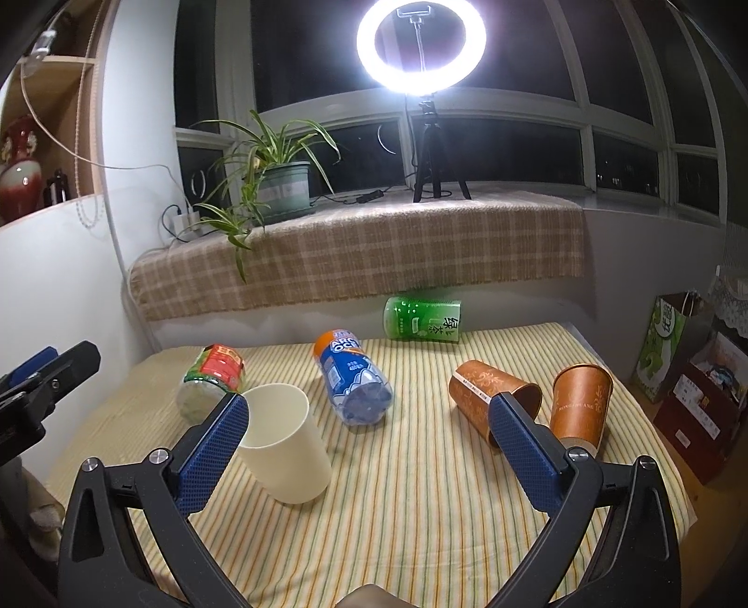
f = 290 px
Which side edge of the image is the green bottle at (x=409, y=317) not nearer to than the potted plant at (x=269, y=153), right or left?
Left.
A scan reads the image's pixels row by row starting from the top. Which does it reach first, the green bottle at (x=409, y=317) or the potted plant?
The potted plant.
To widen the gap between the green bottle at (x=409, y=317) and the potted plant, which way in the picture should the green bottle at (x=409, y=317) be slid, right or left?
Right.
